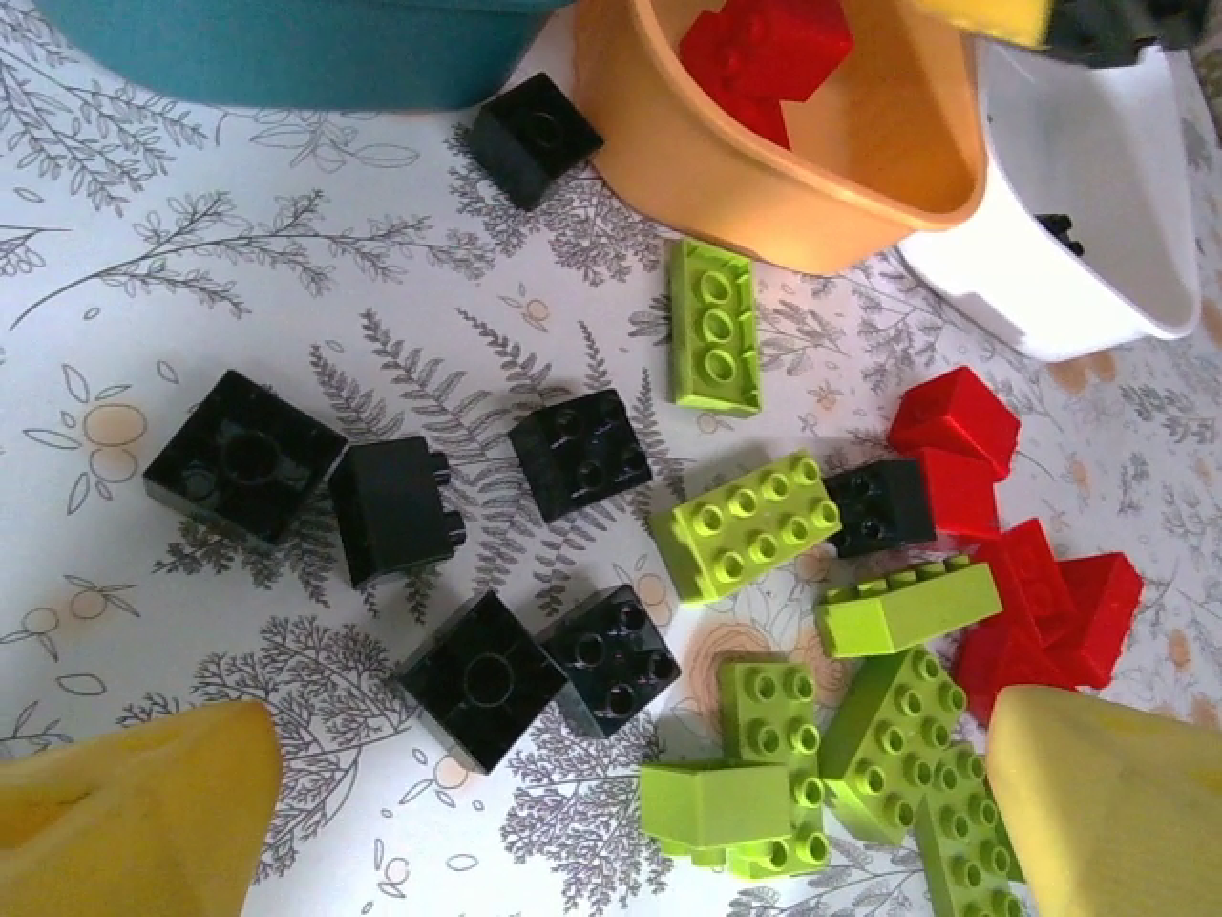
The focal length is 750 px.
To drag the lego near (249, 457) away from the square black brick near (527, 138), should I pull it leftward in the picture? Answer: yes
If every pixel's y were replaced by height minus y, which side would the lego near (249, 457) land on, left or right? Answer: left
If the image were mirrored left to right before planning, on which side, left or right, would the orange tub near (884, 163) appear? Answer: left
